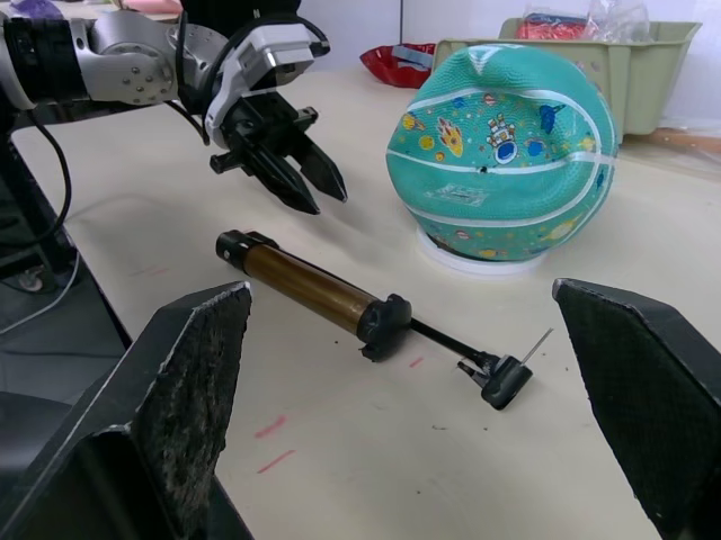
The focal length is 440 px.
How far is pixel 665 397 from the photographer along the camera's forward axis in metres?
0.07

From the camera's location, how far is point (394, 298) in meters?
0.29

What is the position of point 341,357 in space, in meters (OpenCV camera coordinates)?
(-0.012, 0.060, 0.294)

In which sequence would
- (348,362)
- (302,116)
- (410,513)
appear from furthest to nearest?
(302,116), (348,362), (410,513)

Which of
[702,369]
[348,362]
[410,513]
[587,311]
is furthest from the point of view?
[348,362]

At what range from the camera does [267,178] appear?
344 millimetres

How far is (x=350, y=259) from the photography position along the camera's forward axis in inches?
15.02

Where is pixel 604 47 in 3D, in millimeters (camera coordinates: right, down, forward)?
(287, -256, 509)

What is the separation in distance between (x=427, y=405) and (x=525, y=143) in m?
0.19

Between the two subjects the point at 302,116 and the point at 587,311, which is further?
the point at 302,116

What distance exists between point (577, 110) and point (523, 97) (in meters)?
0.04

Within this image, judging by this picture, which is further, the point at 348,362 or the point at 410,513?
the point at 348,362

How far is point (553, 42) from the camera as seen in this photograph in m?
0.54

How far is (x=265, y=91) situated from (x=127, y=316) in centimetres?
20.3

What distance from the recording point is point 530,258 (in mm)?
336

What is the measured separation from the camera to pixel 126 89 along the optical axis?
359 millimetres

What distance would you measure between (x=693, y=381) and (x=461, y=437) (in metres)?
0.20

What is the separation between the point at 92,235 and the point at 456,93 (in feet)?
1.20

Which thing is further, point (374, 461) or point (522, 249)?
point (522, 249)

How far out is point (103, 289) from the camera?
1.195ft

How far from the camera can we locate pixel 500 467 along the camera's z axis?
22.6cm

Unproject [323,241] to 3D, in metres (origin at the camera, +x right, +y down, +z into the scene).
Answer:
(-0.032, -0.023, 0.406)

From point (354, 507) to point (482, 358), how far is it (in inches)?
4.49
